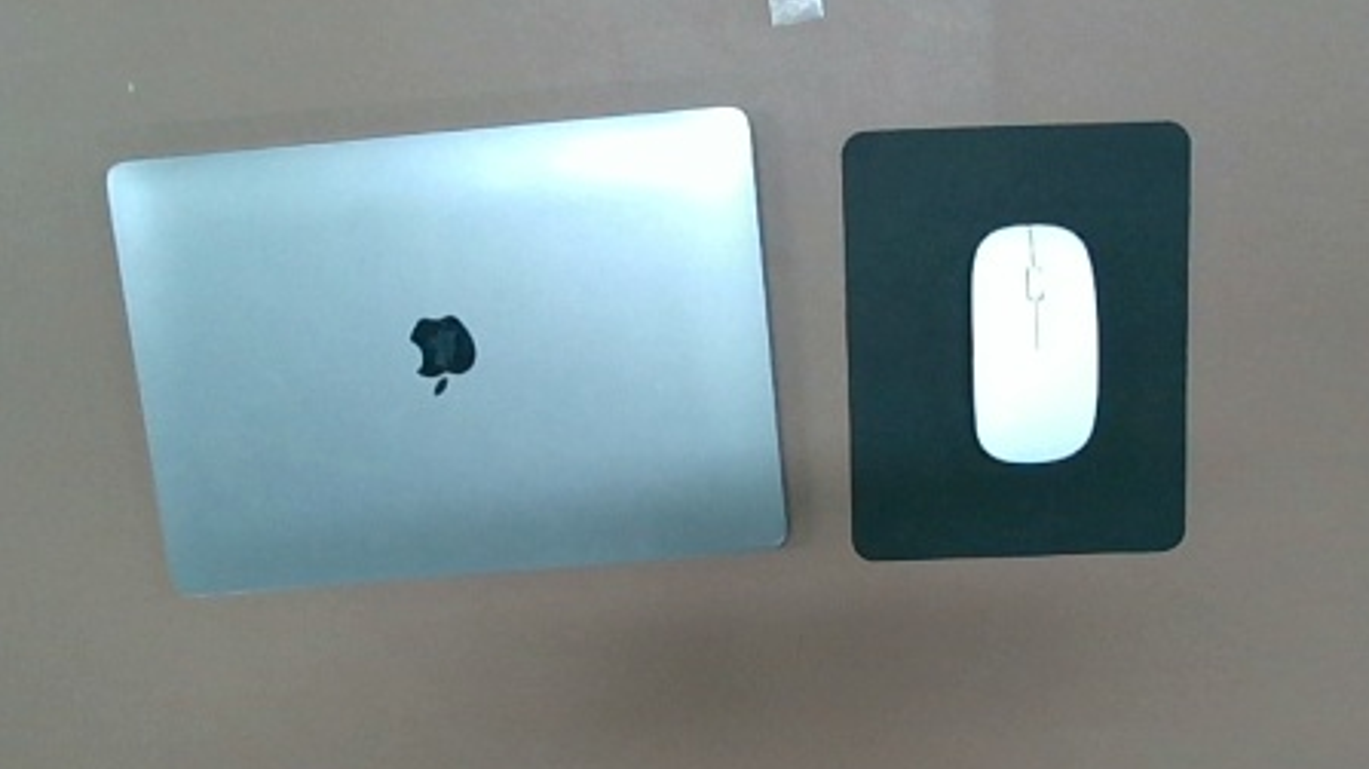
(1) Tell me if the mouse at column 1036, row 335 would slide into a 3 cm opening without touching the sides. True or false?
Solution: False.
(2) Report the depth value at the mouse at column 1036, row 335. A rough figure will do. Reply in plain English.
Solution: The range from the camera to the mouse at column 1036, row 335 is 57 cm.
